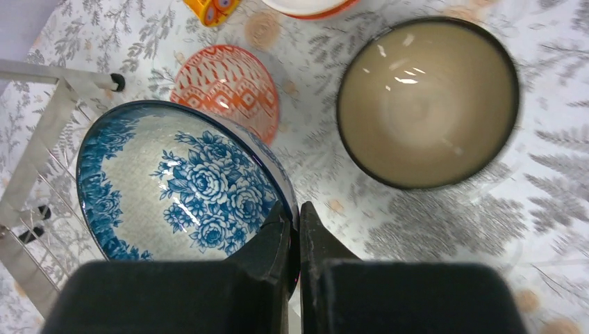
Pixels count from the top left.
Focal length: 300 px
[request] distance from camera to point x=554, y=314?
(A) 10.4 inches
(B) 21.0 inches
[reply] (A)
[request] Which has the larger depth value, point x=107, y=294 or point x=505, y=246?
(A) point x=107, y=294
(B) point x=505, y=246
[reply] (B)
[request] Farther one, point x=1, y=113 or point x=419, y=139?
(A) point x=419, y=139
(B) point x=1, y=113
[reply] (B)
[request] Quick one: depth of point x=531, y=316?
(A) 7.2 inches
(B) 4.9 inches
(C) 10.7 inches
(D) 15.8 inches
[reply] (C)
[request] Give the depth of point x=19, y=17 relative to the camera.
(A) 33.0 inches
(B) 7.1 inches
(C) 15.3 inches
(D) 71.4 inches
[reply] (C)
